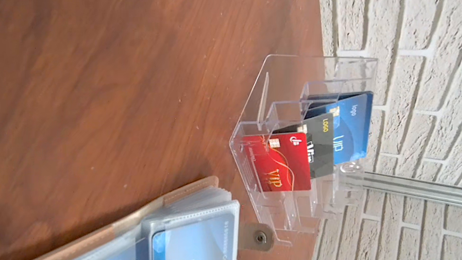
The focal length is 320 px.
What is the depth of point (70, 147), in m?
0.128
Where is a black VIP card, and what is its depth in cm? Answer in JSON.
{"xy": [315, 126], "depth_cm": 27.7}
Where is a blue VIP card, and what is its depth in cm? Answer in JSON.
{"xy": [349, 110], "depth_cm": 28.1}
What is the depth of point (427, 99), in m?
0.602
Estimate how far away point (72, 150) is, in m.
0.130
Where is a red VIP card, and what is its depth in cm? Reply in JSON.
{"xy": [277, 155], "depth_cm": 28.8}
